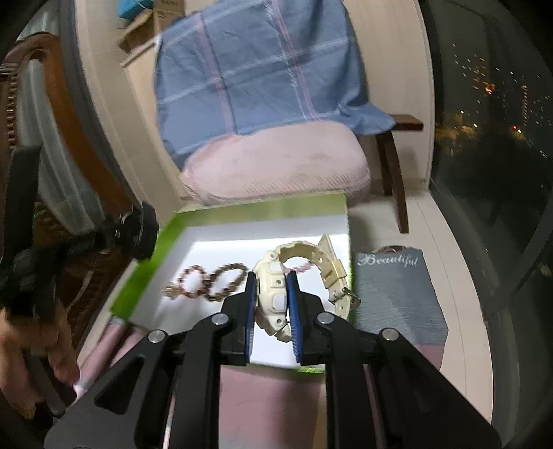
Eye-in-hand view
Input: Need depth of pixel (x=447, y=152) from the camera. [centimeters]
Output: 70.0
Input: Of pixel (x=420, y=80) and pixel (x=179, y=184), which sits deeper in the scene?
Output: pixel (x=179, y=184)
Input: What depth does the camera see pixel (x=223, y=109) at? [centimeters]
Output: 80.8
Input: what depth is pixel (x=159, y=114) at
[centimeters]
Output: 79.1
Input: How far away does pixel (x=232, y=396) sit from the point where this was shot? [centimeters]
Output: 15.9
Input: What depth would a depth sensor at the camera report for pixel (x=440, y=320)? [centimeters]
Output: 17.0
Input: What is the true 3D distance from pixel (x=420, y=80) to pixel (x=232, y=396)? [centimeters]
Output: 114.1
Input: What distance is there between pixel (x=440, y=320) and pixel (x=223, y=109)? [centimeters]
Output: 97.1
